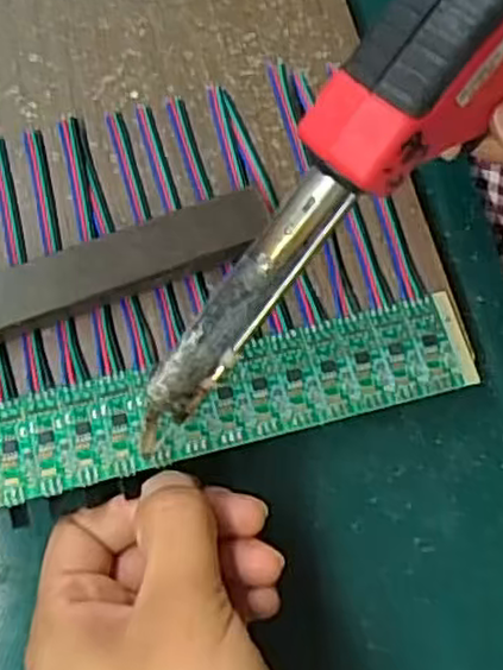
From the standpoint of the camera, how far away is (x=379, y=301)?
285 millimetres

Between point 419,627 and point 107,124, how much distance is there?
208 millimetres

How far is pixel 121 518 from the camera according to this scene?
262 millimetres

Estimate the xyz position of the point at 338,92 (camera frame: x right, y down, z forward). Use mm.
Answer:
(23, -64, 205)

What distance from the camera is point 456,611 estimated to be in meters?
0.295

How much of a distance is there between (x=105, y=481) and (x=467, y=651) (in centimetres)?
13.5

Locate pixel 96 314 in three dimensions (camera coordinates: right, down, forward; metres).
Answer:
(-0.054, -0.008, 0.274)

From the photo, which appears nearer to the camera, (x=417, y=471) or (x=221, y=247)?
(x=221, y=247)

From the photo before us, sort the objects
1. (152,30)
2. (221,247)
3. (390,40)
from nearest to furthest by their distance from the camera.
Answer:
(390,40) → (221,247) → (152,30)

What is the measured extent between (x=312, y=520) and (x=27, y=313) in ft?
0.409

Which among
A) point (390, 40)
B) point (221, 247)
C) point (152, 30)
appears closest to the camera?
point (390, 40)

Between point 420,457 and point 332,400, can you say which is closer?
point 332,400

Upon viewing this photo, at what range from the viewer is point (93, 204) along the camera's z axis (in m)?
0.282

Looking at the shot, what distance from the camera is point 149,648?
21.8 centimetres

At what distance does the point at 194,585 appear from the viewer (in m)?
0.226

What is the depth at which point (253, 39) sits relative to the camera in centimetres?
30.3

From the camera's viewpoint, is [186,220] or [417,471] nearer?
[186,220]

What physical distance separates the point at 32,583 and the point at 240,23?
0.222 metres

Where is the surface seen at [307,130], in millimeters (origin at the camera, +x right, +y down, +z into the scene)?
(15, -56, 211)

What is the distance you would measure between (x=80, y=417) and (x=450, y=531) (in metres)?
0.136

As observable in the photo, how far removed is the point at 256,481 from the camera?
299mm

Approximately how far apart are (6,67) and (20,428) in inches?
5.43

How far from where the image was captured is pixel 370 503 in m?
0.300
